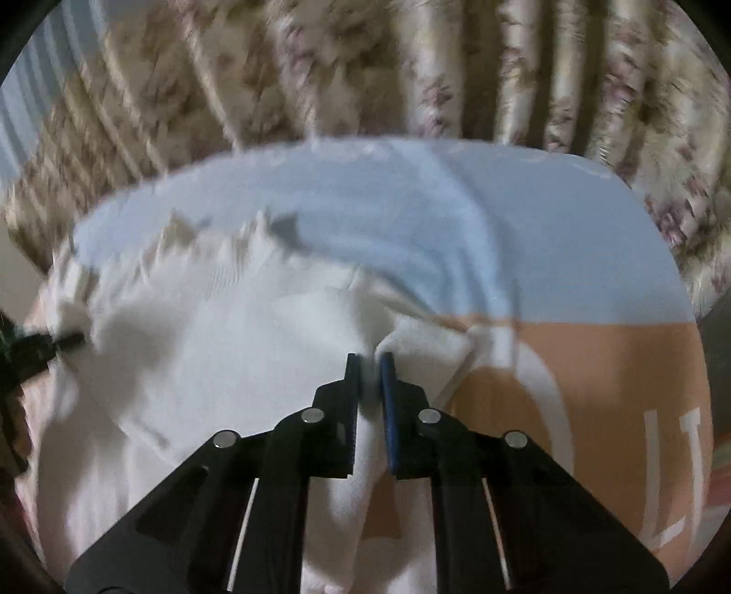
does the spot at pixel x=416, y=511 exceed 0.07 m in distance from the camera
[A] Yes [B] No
[A]
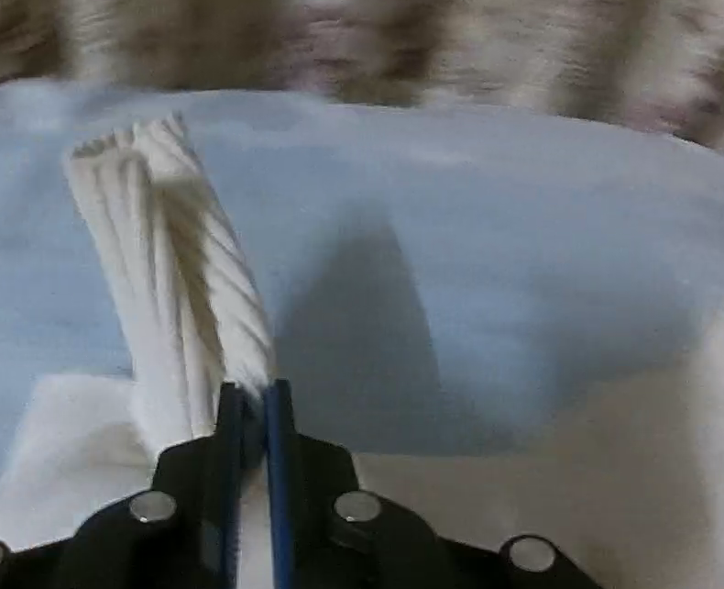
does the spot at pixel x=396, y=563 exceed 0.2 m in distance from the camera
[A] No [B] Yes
[A]
